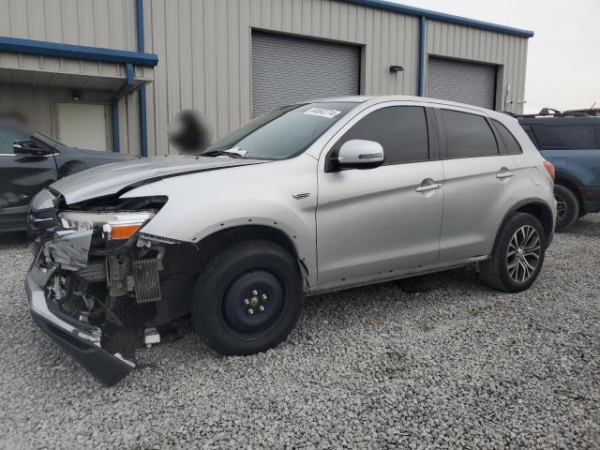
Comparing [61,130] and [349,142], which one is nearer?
[349,142]

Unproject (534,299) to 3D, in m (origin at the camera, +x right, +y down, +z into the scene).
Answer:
(2.09, 0.66, 4.41)

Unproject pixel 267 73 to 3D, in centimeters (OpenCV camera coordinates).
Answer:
(-77, -359, 1177)

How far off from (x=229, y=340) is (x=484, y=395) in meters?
1.49

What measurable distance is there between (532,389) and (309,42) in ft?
36.0

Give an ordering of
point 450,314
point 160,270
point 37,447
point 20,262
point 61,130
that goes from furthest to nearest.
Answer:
point 61,130
point 20,262
point 450,314
point 160,270
point 37,447

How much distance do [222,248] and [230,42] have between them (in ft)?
29.2

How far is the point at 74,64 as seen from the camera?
25.0ft

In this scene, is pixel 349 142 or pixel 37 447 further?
pixel 349 142

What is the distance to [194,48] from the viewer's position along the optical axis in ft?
34.6

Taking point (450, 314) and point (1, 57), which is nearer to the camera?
point (450, 314)

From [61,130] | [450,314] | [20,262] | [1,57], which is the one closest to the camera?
[450,314]

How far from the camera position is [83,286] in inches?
110

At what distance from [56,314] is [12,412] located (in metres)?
0.52

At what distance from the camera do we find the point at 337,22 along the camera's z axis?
12.3 m

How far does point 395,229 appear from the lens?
11.8 feet

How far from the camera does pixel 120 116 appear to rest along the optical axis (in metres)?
10.0

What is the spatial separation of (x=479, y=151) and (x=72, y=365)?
351 cm

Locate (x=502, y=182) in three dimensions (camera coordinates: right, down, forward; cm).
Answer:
(175, -37, 429)

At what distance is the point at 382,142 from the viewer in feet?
12.0

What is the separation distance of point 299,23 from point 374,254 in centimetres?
956

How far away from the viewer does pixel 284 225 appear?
10.1ft

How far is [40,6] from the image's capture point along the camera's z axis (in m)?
9.05
